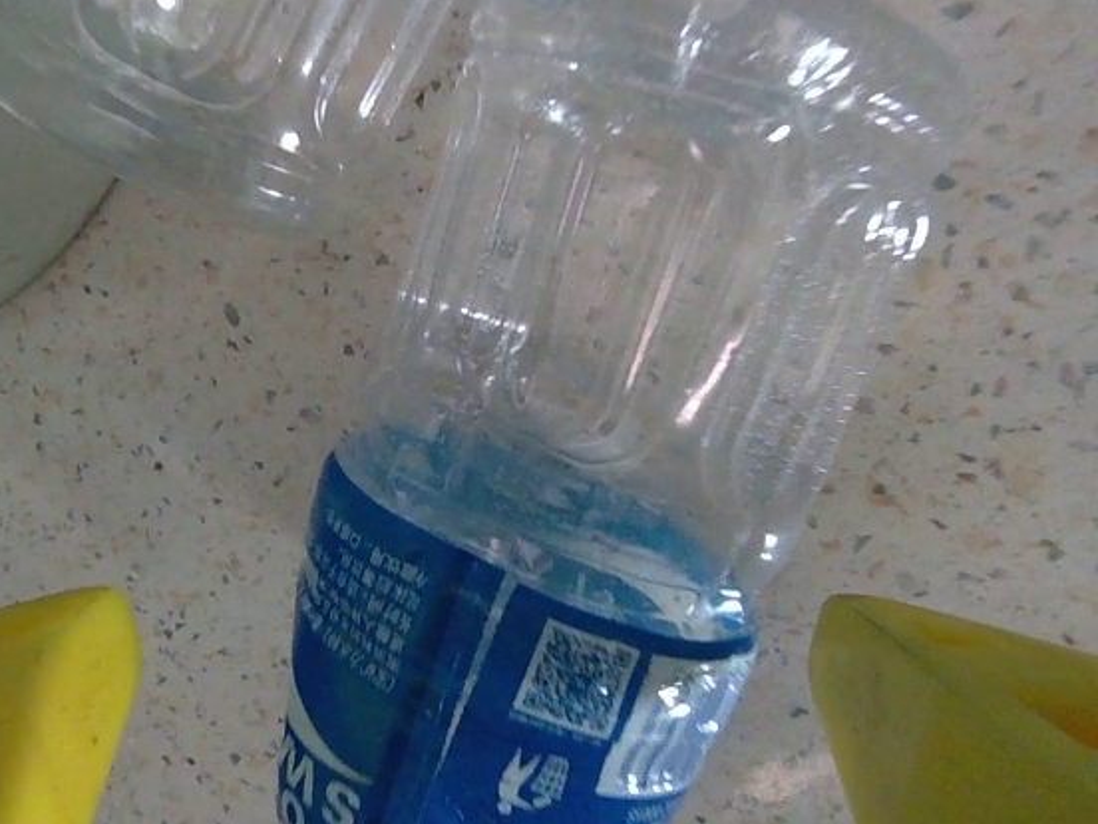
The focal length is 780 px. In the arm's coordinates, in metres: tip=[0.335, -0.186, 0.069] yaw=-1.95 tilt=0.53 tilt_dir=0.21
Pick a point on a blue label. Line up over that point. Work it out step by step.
Blue label: pixel (458, 697)
Going straight down, the gripper lands at: (471, 631)
Gap right in the picture ≈ 0.001 m
Gap up in the picture ≈ -0.005 m
Picture right, in the arm's axes = (cos(yaw), sin(yaw)) = (cos(-1.95), sin(-1.95)) = (-0.370, -0.929)
Picture up, in the arm's axes = (-sin(yaw), cos(yaw)) = (0.929, -0.370)
Move = gap right × picture right + gap up × picture up = 0.001 × (-0.370, -0.929) + (-0.005) × (0.929, -0.370) = (-0.005, 0.001) m
Goal = tip + move = (0.335, -0.186) + (-0.005, 0.001) = (0.330, -0.185) m
Length of the move = √((-0.005)² + 0.001²) = 0.005 m
Lined up to begin with (within 0.02 m)? 0.005 < 0.02, so yes
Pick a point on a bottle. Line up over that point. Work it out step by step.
Bottle: pixel (697, 140)
Going straight down, the gripper lands at: (471, 631)
Gap right in the picture ≈ 0.023 m
Gap up in the picture ≈ 0.068 m
Picture right, in the arm's axes = (cos(yaw), sin(yaw)) = (cos(-1.95), sin(-1.95)) = (-0.370, -0.929)
Picture up, in the arm's axes = (-sin(yaw), cos(yaw)) = (0.929, -0.370)
Move = gap right × picture right + gap up × picture up = 0.023 × (-0.370, -0.929) + 0.068 × (0.929, -0.370) = (0.055, -0.047) m
Goal = tip + move = (0.335, -0.186) + (0.055, -0.047) = (0.390, -0.233) m
Length of the move = √(0.055² + (-0.047)²) = 0.072 m
Lined up to begin with (within 0.02 m)? 0.072 ≥ 0.02, so no
